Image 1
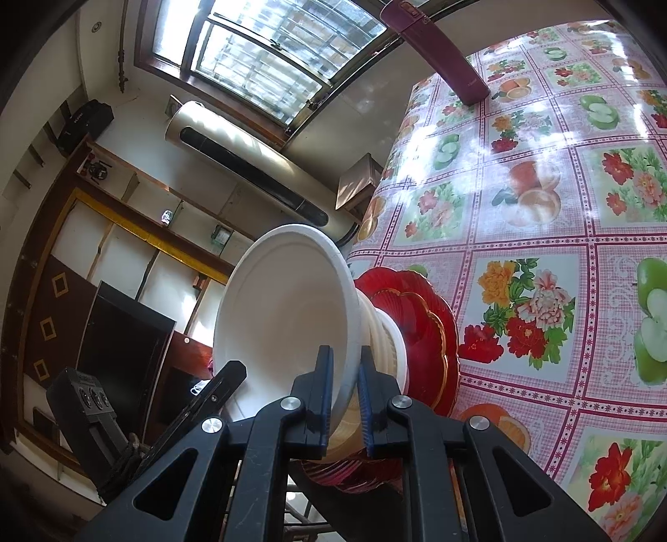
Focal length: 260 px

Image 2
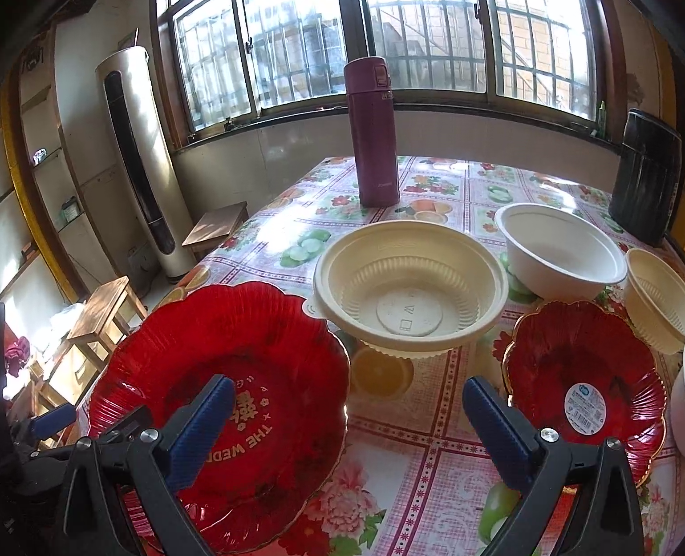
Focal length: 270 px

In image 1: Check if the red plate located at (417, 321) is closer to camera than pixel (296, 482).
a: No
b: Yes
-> b: Yes
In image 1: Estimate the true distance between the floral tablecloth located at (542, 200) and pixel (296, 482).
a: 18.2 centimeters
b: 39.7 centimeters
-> b: 39.7 centimeters
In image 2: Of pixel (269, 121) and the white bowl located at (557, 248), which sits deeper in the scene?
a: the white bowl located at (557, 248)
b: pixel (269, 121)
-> b: pixel (269, 121)
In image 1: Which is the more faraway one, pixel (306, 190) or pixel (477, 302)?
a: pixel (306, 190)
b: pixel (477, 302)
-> a: pixel (306, 190)
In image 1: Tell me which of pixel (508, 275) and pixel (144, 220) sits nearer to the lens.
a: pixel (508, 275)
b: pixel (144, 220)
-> a: pixel (508, 275)
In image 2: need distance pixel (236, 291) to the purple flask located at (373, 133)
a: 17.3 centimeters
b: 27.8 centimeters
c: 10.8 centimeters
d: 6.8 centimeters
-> b: 27.8 centimeters
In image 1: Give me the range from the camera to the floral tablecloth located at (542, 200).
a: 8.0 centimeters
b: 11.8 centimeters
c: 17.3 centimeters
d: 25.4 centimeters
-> c: 17.3 centimeters
